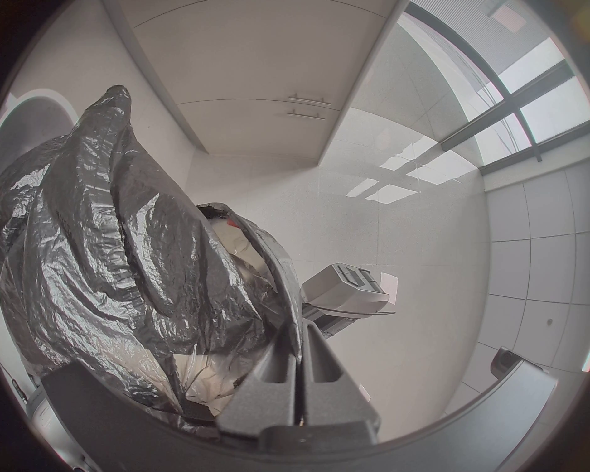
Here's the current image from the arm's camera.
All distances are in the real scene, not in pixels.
spatial distance the spot at pixel x=404, y=203 to the spot at pixel x=341, y=201 - 48 cm
estimated depth of the spot at pixel x=404, y=203 - 96 cm
nearest to cam (the spot at pixel x=416, y=157|the spot at pixel x=299, y=117) - The spot at pixel x=299, y=117
depth to the spot at pixel x=370, y=143 - 98 cm
